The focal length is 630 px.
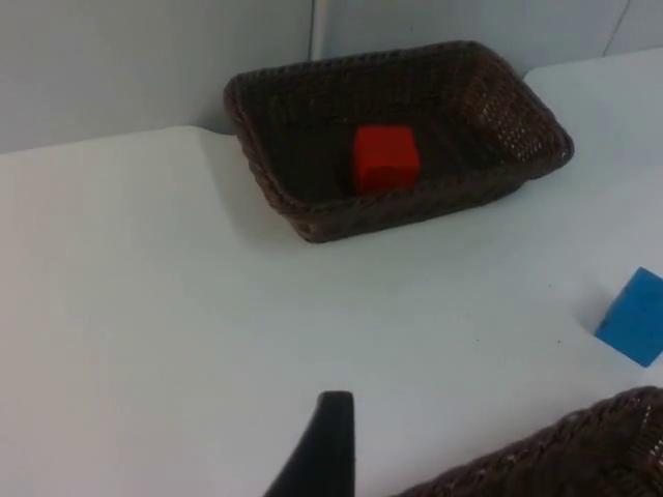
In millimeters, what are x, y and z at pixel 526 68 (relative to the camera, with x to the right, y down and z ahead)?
(232, -231, 775)

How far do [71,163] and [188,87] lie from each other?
0.429 feet

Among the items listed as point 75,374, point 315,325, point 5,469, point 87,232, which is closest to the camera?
point 5,469

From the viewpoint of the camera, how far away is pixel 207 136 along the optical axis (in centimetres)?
64.8

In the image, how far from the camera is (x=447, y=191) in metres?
0.54

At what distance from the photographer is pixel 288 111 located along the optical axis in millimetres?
625

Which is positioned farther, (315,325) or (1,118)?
(1,118)

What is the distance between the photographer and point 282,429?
1.507ft

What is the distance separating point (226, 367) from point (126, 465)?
0.10 m

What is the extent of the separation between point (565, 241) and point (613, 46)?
0.35 m

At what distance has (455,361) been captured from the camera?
0.51 m

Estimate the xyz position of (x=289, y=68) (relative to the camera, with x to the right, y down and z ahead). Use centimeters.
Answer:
(-4.4, -18.3, 61.0)

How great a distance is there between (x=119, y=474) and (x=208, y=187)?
0.904 feet

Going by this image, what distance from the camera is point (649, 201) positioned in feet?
2.13

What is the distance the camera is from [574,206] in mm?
635

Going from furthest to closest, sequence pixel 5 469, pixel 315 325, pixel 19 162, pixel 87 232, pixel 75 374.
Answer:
1. pixel 19 162
2. pixel 87 232
3. pixel 315 325
4. pixel 75 374
5. pixel 5 469

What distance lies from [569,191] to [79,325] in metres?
0.48

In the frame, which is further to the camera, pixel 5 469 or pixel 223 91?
pixel 223 91

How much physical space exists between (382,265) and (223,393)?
182 millimetres

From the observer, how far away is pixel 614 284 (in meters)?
0.58

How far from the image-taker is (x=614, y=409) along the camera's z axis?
0.42 metres

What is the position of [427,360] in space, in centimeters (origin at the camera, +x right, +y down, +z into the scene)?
(7.3, 8.1, 50.6)
